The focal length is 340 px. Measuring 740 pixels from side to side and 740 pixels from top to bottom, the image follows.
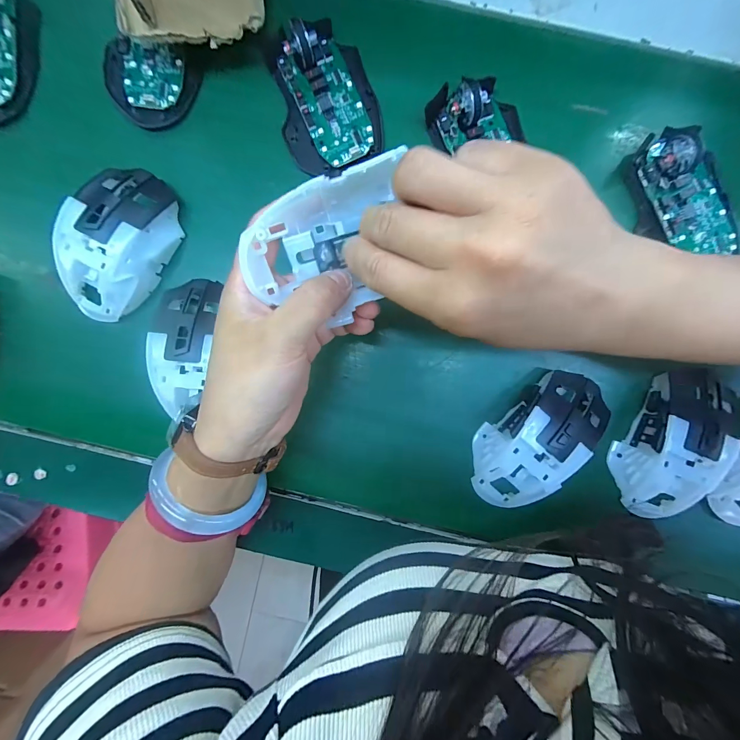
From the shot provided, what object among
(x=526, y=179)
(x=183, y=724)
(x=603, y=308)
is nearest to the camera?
(x=526, y=179)

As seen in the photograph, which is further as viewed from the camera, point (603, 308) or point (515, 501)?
point (515, 501)

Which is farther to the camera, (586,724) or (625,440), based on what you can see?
(625,440)

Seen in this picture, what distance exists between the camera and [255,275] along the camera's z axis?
17.8 centimetres

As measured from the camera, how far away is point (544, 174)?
0.387ft

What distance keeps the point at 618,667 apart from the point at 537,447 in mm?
118

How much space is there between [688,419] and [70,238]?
454 millimetres

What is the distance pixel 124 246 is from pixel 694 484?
0.44m

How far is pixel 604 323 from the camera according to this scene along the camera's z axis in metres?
0.14

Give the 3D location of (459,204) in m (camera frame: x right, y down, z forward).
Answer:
(0.032, -0.059, 0.121)

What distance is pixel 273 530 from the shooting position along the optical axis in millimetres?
279

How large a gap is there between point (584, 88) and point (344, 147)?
213mm

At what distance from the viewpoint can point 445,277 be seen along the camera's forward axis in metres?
0.13

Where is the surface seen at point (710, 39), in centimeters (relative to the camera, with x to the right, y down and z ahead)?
(26.3, -25.5, 26.4)

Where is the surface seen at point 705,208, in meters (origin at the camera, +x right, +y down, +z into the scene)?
(0.251, -0.121, 0.257)

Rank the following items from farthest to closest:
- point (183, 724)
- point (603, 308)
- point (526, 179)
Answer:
1. point (183, 724)
2. point (603, 308)
3. point (526, 179)

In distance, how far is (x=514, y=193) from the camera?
0.382ft

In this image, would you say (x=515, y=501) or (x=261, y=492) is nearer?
(x=261, y=492)

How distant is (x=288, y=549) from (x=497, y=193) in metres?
0.28

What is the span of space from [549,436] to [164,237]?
0.32 meters

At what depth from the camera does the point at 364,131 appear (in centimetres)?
26.2

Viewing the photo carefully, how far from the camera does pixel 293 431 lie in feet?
0.90

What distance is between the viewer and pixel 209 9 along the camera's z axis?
242 mm
